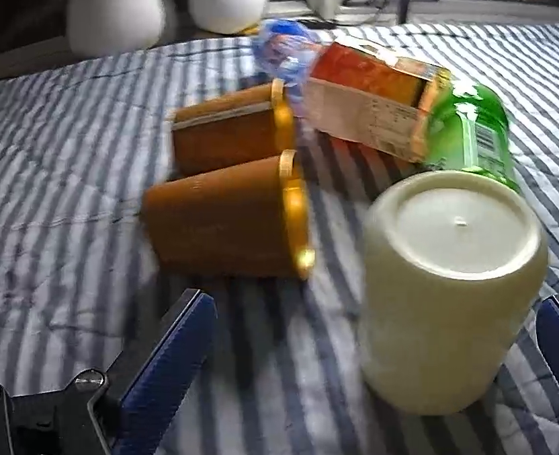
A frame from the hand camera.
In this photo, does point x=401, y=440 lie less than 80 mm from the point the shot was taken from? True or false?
false
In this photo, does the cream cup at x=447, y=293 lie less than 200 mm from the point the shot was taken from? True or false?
true
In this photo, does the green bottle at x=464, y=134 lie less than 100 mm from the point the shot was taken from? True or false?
false
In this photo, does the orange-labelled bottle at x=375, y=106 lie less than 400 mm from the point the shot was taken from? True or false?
true
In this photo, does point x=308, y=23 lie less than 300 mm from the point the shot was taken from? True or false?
false
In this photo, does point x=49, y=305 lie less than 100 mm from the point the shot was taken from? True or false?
false
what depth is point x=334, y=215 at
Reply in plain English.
The depth is 288 mm.
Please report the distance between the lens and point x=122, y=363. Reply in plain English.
Somewhere near 86 mm.
